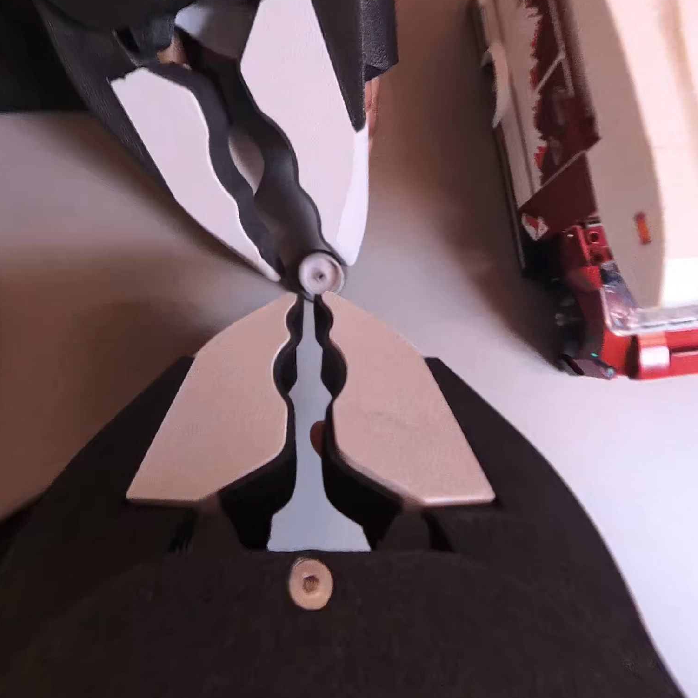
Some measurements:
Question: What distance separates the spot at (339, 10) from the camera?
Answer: Around 9.3 centimeters.

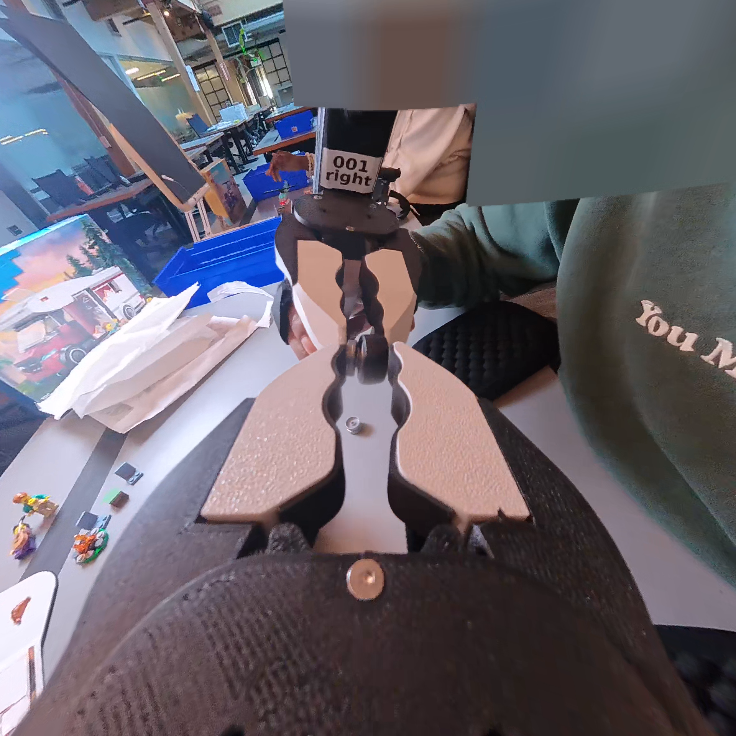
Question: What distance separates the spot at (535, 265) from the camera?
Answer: Around 34.8 centimeters.

